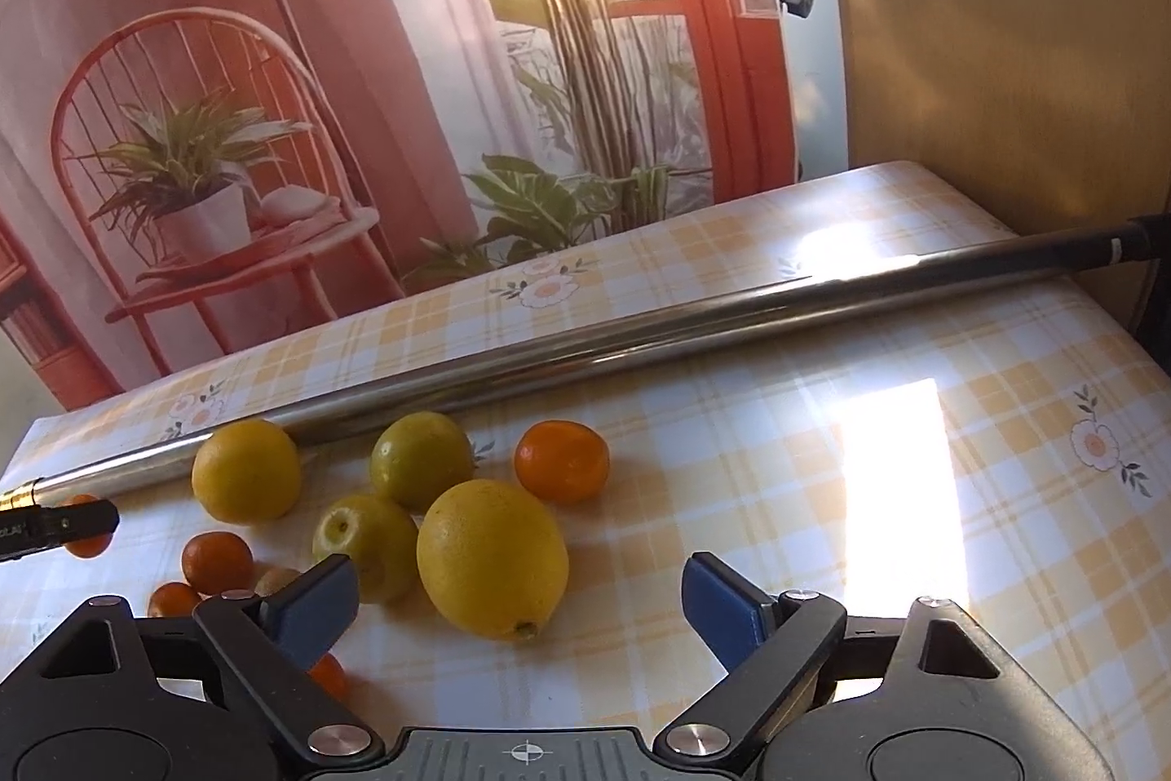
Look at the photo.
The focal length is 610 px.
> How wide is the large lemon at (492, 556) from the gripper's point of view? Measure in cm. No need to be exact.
About 6 cm.
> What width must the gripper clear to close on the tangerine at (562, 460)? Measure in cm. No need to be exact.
About 4 cm.
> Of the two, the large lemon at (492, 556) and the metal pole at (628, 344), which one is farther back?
The metal pole.
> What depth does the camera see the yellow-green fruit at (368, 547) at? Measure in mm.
About 233 mm.
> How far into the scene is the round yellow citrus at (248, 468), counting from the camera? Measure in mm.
About 287 mm.
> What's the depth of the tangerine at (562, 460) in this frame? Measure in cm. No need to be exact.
About 25 cm.
